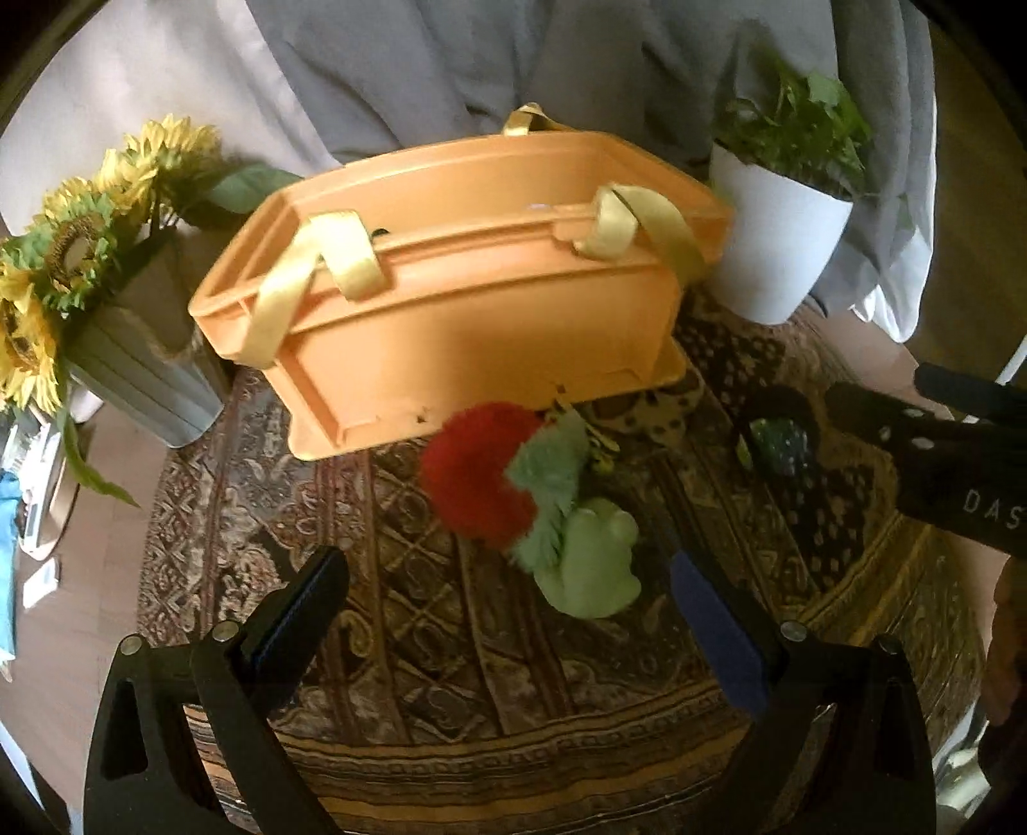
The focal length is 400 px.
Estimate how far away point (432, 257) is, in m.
0.166
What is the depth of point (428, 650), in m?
0.183
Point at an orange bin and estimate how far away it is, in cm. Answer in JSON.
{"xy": [490, 308], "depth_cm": 19.9}
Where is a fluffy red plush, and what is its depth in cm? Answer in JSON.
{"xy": [465, 462], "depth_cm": 19.0}
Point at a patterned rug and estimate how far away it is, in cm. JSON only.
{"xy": [450, 703], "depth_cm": 16.6}
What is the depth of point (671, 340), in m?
0.250
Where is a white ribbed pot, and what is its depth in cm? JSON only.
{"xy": [786, 233], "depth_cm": 22.5}
